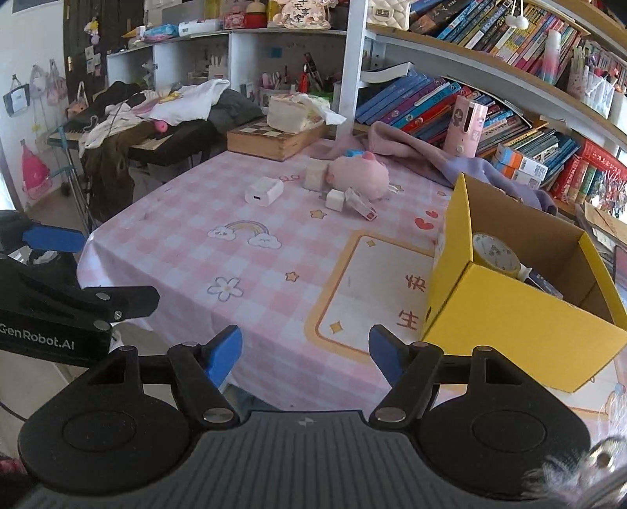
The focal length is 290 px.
Distance from camera: which is greater, the point at x=208, y=325 or the point at x=151, y=67?
the point at x=151, y=67
Straight-line distance, the point at x=208, y=325 to the point at x=170, y=376?
~0.243 m
Taking depth into account, what's the distance between the point at x=187, y=210 and the point at x=151, y=67?
~0.962 m
Would you say the point at x=102, y=89 is behind the point at x=170, y=376, depth-wise, from the camera's view?
yes
What is the distance between the camera and the point at x=187, y=210?
~0.434 m
Need depth of the point at x=509, y=120 from the camera.
~0.554 m
